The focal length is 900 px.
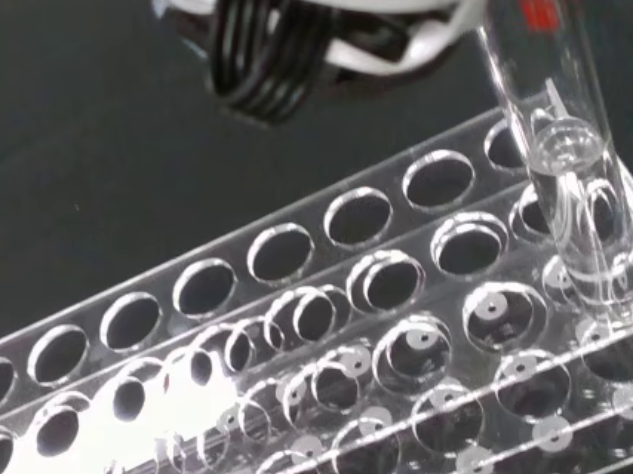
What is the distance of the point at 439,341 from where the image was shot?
23.6cm

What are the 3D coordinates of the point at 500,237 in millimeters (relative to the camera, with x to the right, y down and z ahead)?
(49, 0, 242)

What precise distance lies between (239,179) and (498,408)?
0.171 m

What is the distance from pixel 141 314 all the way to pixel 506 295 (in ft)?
0.340

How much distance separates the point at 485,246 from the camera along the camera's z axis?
0.808 ft

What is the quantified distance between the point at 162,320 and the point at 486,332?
3.55 inches

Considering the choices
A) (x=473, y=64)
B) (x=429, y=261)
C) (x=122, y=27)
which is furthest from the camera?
(x=122, y=27)

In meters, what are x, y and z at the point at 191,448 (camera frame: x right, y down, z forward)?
(-0.034, 0.058, 0.248)

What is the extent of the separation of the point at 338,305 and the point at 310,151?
0.136m

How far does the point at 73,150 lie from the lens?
0.430 m

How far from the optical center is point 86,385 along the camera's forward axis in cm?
25.4

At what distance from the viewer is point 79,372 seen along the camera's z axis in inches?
10.07

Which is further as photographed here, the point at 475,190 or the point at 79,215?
the point at 79,215

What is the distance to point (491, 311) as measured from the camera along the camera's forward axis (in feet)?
0.772

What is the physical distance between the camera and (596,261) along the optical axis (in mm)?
197

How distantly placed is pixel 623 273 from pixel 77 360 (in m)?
0.152

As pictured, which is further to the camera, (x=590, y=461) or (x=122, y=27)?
(x=122, y=27)

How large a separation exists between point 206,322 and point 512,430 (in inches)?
3.44

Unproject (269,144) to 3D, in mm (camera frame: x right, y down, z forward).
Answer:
(-20, -39, 384)

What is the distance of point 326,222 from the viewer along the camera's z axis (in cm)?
25.4

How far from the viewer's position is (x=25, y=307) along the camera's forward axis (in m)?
0.378

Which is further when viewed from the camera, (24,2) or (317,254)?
(24,2)

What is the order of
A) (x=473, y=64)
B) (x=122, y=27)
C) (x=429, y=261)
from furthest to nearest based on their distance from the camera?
(x=122, y=27) → (x=473, y=64) → (x=429, y=261)
